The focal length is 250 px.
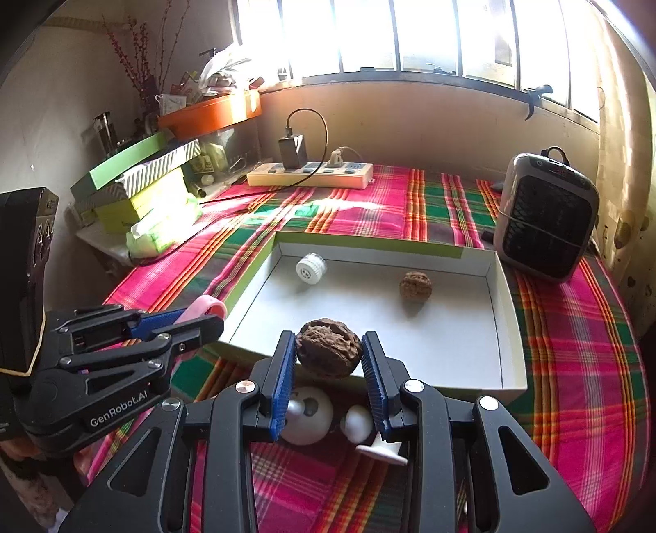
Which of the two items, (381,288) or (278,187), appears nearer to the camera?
(381,288)

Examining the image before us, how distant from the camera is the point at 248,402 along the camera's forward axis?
0.237ft

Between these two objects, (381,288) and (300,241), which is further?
(300,241)

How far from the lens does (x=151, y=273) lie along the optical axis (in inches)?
12.36

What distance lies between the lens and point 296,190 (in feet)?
1.471

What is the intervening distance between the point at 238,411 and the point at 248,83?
2.186 feet

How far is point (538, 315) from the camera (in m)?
0.187

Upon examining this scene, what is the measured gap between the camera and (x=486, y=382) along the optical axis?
0.154 m

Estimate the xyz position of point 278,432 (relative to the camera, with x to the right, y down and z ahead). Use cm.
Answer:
(-1.6, 5.2, 7.0)

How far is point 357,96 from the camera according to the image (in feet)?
1.570

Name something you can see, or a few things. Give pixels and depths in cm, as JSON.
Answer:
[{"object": "small white knob", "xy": [358, 420], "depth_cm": 13.4}, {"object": "shallow white box", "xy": [513, 328], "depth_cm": 15.5}, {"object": "pink clip", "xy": [204, 306], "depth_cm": 15.7}, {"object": "white round toy", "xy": [308, 414], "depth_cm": 14.2}, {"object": "walnut", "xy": [415, 285], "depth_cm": 21.3}, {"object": "white cap", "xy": [310, 267], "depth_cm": 23.9}]

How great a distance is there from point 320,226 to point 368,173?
0.563 feet

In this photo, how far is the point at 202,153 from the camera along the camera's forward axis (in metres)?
0.528

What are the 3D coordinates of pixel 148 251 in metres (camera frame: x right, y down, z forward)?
(-0.280, -0.038, 0.326)

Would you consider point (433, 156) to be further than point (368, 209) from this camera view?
Yes

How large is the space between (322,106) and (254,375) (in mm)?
628

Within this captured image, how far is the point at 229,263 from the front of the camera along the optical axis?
304mm

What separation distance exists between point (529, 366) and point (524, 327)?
4.3cm
